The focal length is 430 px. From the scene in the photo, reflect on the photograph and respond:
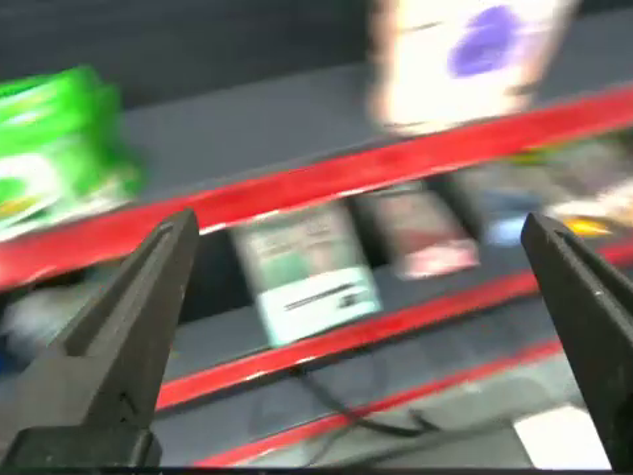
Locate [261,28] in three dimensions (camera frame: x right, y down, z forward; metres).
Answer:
(-0.067, -0.260, 0.546)

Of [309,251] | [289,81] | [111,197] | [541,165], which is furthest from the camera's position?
[541,165]

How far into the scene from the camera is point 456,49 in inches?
14.11

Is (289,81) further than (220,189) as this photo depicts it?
Yes

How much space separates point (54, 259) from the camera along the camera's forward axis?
376mm

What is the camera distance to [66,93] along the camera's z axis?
12.46 inches

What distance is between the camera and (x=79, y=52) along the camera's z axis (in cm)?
52.9

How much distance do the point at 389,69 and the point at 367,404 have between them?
78.3cm

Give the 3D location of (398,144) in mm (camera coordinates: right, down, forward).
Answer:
(81, -90, 423)

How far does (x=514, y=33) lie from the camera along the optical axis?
0.354 m

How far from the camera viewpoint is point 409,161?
1.417ft

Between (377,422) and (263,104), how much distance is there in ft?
2.677

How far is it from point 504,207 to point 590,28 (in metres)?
0.391

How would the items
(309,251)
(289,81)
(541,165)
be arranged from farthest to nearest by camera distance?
(541,165) → (309,251) → (289,81)

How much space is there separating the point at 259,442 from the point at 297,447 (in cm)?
8.8

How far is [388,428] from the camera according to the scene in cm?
100.3

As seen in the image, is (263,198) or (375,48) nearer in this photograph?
(263,198)

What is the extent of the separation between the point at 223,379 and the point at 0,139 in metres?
0.495

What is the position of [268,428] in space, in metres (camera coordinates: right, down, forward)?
(-0.104, 0.416, 0.946)

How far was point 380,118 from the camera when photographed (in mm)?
446

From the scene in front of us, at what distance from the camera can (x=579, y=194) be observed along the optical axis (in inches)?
34.82

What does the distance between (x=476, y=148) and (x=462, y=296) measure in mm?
394

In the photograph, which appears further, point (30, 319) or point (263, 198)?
point (30, 319)
